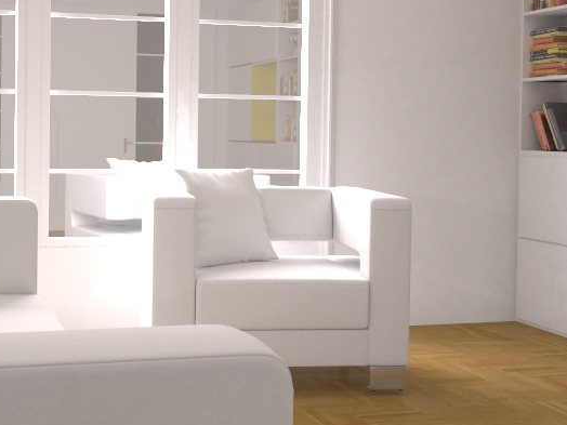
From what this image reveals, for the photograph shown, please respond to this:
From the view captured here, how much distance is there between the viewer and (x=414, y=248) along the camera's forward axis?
5670 mm

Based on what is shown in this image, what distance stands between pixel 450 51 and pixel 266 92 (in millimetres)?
1142

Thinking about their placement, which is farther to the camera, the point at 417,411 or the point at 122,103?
the point at 122,103

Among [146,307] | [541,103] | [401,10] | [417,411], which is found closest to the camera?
[417,411]

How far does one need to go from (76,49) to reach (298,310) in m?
1.90

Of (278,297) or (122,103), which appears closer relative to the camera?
(278,297)

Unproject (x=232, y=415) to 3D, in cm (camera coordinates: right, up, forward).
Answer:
(-6, -23, 112)

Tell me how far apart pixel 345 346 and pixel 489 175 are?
2.09m

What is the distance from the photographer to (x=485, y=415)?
3.95 m

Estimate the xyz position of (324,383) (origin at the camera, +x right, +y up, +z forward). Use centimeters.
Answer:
(17, -75, 433)

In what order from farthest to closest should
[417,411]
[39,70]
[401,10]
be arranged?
[401,10] > [39,70] > [417,411]

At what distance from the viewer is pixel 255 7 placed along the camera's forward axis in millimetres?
5244

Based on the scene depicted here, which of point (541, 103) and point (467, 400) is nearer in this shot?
point (467, 400)

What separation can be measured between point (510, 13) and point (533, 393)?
2.44m

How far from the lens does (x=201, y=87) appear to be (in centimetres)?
517

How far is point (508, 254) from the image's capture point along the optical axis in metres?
5.90

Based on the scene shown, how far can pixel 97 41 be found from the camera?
4.93 metres

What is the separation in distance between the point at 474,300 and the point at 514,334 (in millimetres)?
371

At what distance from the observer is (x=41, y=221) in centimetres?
487

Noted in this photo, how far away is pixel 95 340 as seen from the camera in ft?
3.73

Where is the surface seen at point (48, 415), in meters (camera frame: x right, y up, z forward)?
(-0.26, -0.22, 1.04)

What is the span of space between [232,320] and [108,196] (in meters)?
1.36

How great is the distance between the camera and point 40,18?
4.77 m
